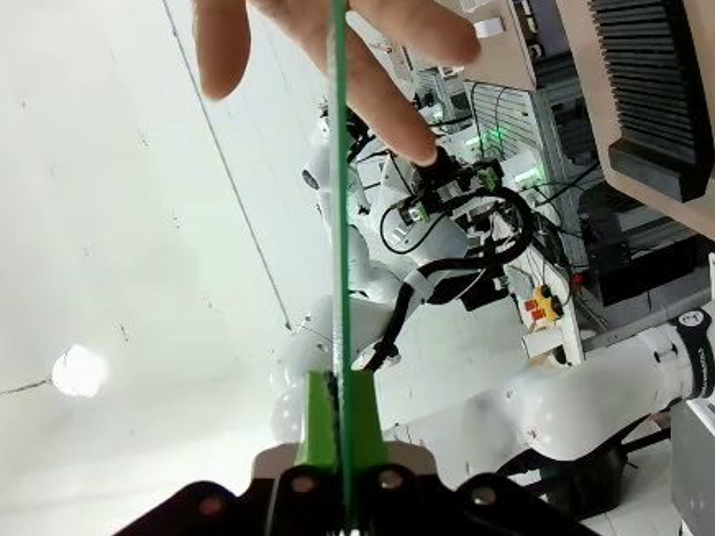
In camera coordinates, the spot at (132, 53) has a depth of 15 feet.
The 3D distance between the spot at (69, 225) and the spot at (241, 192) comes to 5 feet.
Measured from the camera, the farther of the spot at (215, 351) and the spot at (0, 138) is the spot at (215, 351).
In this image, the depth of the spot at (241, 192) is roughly 17 feet.
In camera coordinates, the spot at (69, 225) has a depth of 16 feet.
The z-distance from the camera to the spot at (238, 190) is 17 feet.
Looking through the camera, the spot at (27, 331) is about 17 feet away.
